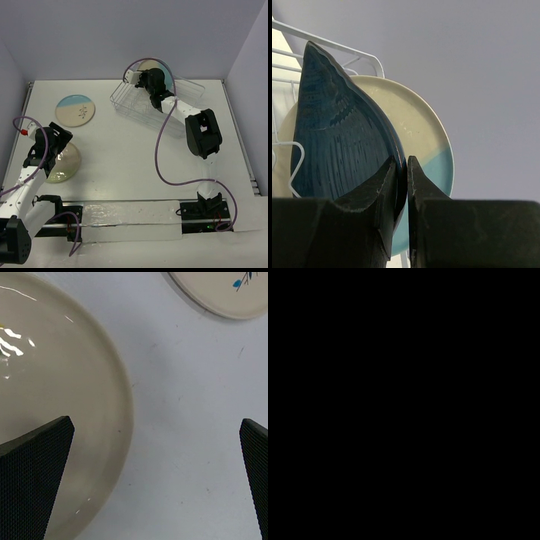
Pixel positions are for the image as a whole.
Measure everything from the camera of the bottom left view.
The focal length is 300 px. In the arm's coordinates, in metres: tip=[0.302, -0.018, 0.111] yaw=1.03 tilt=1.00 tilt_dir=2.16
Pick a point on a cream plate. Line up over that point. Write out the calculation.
Cream plate: pixel (16, 378)
Going straight down, the gripper lands at: (91, 407)
Offset right in the image ≈ -0.053 m
Offset up in the image ≈ 0.021 m
Image right, in the arm's axes = (cos(yaw), sin(yaw)) = (cos(1.03), sin(1.03)) = (0.515, 0.857)
Image up, in the arm's axes = (-sin(yaw), cos(yaw)) = (-0.857, 0.515)
Move = offset right · image right + offset up · image up = -0.053 · (0.515, 0.857) + 0.021 · (-0.857, 0.515) = (-0.045, -0.035) m
Target = tip + move = (0.302, -0.018) + (-0.045, -0.035) = (0.257, -0.053) m
Distance to move = √((-0.045)² + (-0.035)²) = 0.057 m
Already lined up (within 0.02 m)? 0.057 ≥ 0.02, so no
